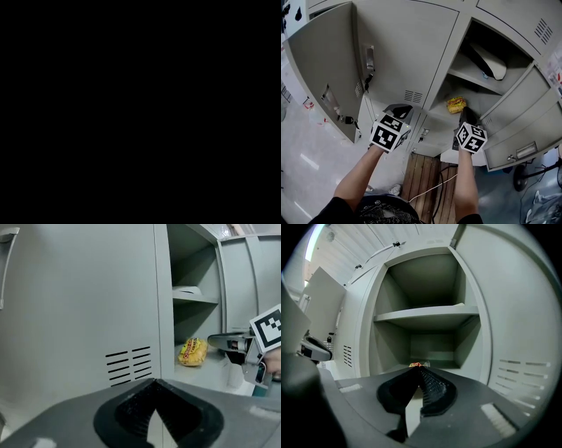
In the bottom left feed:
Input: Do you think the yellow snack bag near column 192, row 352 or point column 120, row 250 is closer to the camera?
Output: point column 120, row 250
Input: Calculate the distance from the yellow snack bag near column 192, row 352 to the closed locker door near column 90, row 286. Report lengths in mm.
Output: about 276 millimetres
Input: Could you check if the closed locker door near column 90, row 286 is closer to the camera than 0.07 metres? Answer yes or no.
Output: no
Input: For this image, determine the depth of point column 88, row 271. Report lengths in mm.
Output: about 106 millimetres
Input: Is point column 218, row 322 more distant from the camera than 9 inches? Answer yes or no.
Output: yes
